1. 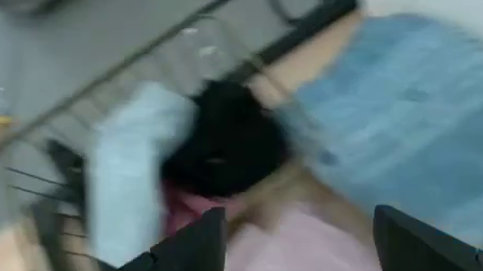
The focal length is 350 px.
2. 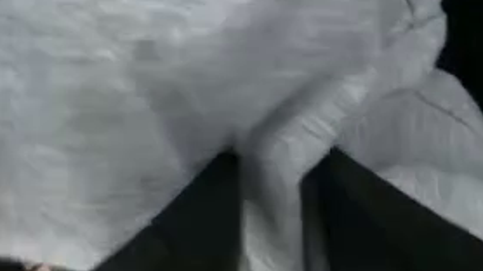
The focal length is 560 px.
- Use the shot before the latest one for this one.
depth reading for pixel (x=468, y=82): 28 cm.
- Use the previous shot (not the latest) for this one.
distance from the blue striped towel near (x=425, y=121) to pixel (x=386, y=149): 4 cm.
